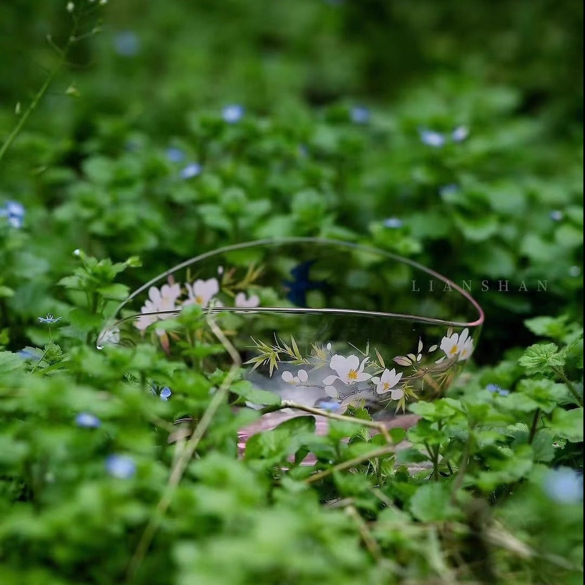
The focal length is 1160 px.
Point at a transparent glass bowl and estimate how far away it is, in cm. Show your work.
Location: (311, 323)
Opposite edges: (121, 305), (475, 340)
Apparent span = √((475 - 121)² + (340 - 305)²) = 356 px
Real span ≈ 11.0 cm
Depth = focal length × real span / apparent span = 1160 × 11.0 / 356 = 35.8 cm
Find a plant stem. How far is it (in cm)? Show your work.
Location: (185, 453)
Opposite edges: (129, 579), (232, 345)
Apparent span = √((232 - 129)² + (579 - 345)²) = 256 px
Real span ≈ 6.5 cm
Depth = focal length × real span / apparent span = 1160 × 6.5 / 256 = 29.5 cm
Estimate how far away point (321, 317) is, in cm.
35.9
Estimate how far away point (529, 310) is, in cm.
45.3
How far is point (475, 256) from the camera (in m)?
0.465
